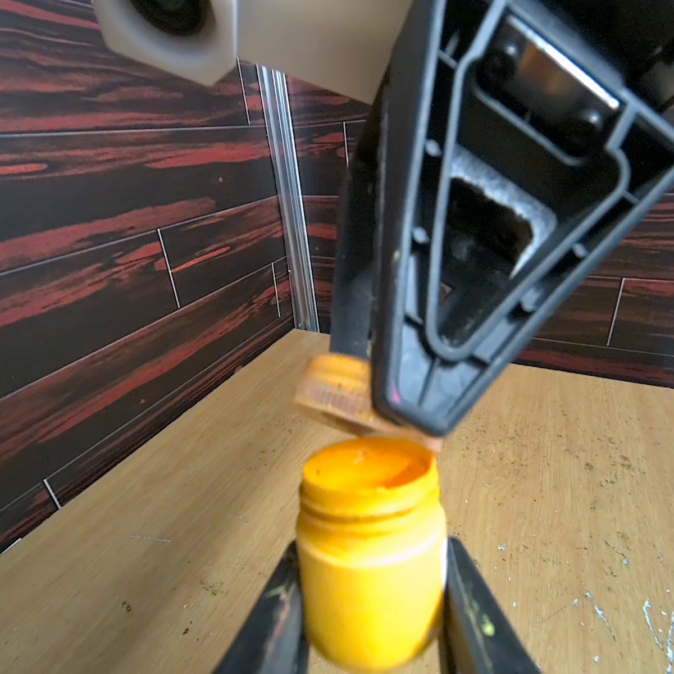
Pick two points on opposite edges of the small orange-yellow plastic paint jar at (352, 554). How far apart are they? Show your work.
Real size ~ 2.9 cm
Edges: (298, 554), (445, 554)
Size in pixels = 445 - 298 = 147 px
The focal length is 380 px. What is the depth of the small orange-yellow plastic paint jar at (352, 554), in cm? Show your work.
Distance = focal length * real size / size in pixels = 380 * 2.9 / 147 = 7.5 cm
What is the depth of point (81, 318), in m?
0.44
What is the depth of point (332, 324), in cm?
10.7
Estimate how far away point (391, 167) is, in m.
0.08
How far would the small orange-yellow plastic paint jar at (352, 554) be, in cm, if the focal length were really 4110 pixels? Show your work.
Distance = focal length * real size / size in pixels = 4110 * 2.9 / 147 = 81.1 cm
